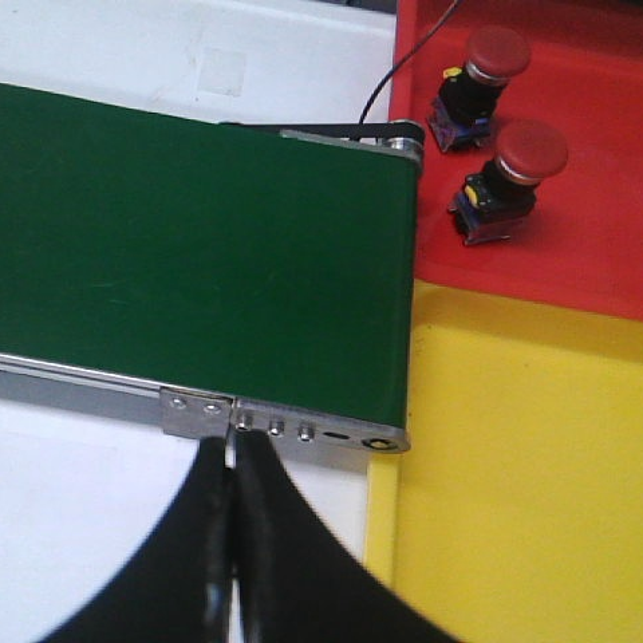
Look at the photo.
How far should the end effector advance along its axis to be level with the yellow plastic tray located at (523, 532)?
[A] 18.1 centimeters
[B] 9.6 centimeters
A
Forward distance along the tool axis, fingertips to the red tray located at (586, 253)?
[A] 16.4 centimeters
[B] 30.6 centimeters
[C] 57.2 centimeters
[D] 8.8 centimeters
B
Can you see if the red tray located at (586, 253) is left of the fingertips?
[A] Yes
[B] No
B
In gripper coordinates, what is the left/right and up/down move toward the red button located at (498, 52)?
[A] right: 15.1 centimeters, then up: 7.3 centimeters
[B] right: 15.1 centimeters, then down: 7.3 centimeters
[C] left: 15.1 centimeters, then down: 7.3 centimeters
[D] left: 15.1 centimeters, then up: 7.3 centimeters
A
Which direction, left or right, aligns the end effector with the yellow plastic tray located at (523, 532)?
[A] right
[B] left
A
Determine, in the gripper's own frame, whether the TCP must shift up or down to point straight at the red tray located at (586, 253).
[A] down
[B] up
A
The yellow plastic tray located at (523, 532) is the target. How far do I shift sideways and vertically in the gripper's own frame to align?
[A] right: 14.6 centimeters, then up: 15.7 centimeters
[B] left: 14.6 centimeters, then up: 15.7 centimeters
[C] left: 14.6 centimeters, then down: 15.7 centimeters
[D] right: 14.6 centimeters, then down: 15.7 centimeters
D
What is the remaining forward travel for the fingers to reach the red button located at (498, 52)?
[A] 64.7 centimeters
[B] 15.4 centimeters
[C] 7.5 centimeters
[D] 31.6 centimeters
D
